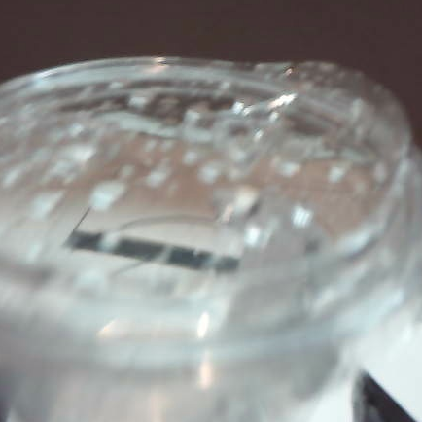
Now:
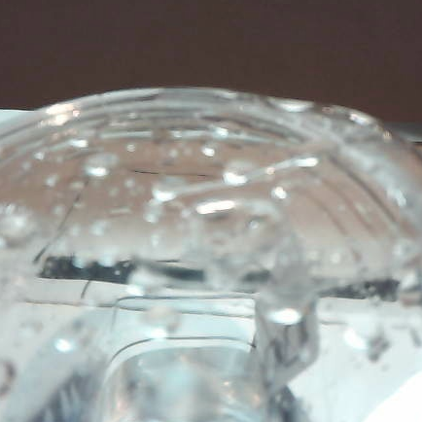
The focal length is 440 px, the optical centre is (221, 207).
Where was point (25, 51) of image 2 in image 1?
[69, 56]
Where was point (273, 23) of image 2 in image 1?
[290, 52]
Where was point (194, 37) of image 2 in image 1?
[221, 57]
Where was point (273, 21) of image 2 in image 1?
[291, 50]
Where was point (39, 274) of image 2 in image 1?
[68, 245]
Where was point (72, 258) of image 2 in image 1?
[97, 235]
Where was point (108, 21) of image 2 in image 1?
[147, 37]
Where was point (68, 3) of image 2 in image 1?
[114, 18]
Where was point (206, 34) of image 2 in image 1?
[231, 56]
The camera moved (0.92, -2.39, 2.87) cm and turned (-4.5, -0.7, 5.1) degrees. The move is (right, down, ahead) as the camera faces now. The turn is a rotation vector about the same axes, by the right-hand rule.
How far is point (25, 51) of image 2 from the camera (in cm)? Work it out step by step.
Same point in image 1: (69, 56)
Lens distortion: small
Corrected for the turn = (69, 56) rotated by (4.5, 0.7, -5.1) degrees = (56, 31)
Shift in x = 56 - 25 = 31 px
Pixels from centre = 56 - 221 = -165 px
Depth = (focal length · move right - pixels from centre · move ahead) / shift = (440 · 0.92 - (-165) · 2.87) / 31 = (404.8 - (-473.55)) / 31 = 878.35 / 31 = 28.3 cm
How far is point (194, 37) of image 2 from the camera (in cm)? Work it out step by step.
Same point in image 1: (221, 57)
Lens distortion: small
Corrected for the turn = (221, 57) rotated by (4.5, 0.7, -5.1) degrees = (211, 18)
Shift in y = 18 - 37 = -19 px
Pixels from centre = 18 - 207 = -189 px
Depth = (focal length · move down - pixels from centre · move ahead) / shift = (440 · (-2.39) - (-189) · 2.87) / (-19) = (-1051.6 - (-542.43)) / (-19) = -509.17 / (-19) = 26.8 cm
